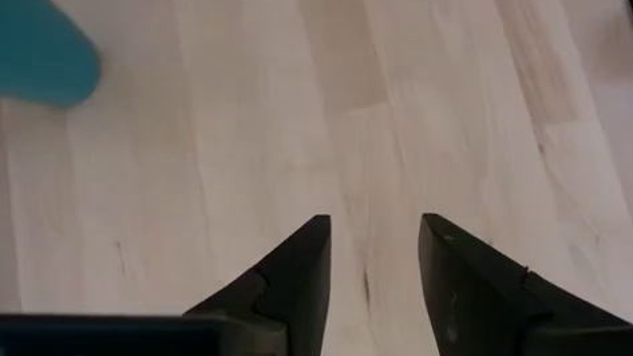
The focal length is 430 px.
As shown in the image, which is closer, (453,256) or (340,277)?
(453,256)

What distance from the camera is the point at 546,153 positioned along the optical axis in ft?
0.953

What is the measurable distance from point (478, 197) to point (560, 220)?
2.21 inches

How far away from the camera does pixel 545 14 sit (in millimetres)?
302

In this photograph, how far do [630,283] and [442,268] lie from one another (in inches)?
10.58

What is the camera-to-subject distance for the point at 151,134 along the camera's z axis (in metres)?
0.317

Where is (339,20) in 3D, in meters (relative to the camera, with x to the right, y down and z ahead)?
(0.017, -0.116, 0.315)

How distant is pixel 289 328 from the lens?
0.061 metres

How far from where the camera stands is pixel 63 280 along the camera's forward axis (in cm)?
31.0

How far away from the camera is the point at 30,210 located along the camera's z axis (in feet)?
1.043

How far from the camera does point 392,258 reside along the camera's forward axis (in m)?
0.291

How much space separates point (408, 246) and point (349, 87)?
0.389ft

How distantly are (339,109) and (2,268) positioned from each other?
0.263m

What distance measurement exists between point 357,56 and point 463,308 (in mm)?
259

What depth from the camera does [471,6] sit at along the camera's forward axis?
308 mm

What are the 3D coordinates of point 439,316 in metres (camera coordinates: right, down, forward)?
(0.025, 0.028, 0.089)

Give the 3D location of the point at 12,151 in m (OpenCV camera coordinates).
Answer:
(-0.223, -0.019, 0.325)

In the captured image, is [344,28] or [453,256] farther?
[344,28]

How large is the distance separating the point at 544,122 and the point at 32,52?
0.324 metres

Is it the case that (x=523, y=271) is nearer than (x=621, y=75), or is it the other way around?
(x=523, y=271)

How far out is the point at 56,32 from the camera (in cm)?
26.4
